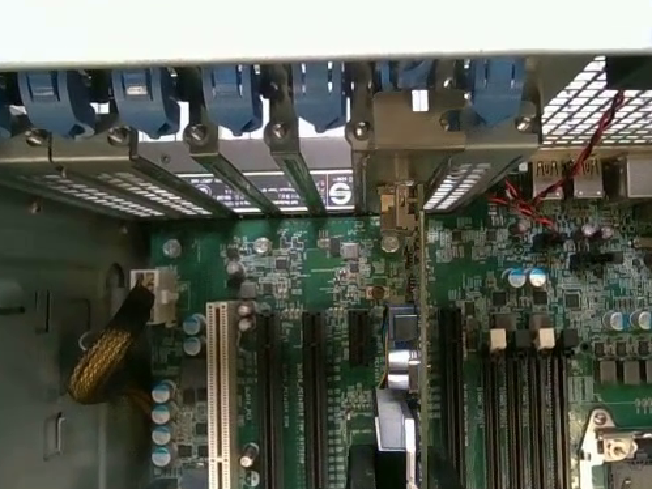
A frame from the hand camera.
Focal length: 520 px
Need depth of pixel (119, 405) from the camera. Use centimeters.
22.0

Need depth of pixel (557, 92) from the camera. Use centimeters.
13.6

Need depth of pixel (217, 52) from the camera. Use centimeters.
8.8

